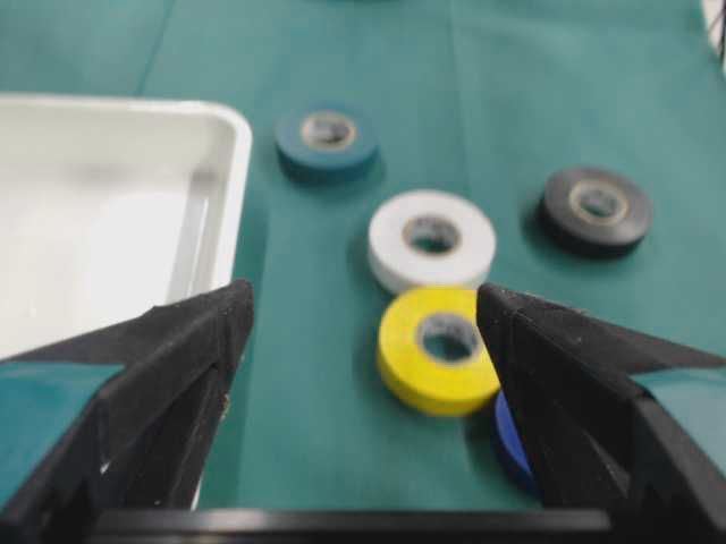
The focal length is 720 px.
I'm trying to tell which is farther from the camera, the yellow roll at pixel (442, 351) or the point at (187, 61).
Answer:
The point at (187, 61)
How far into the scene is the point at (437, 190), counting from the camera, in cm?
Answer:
48.8 cm
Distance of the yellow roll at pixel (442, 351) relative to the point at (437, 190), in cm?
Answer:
13.2 cm
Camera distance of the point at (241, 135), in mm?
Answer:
430 mm
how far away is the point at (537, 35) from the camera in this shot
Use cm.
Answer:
62.5 cm
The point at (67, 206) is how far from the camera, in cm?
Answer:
45.2 cm
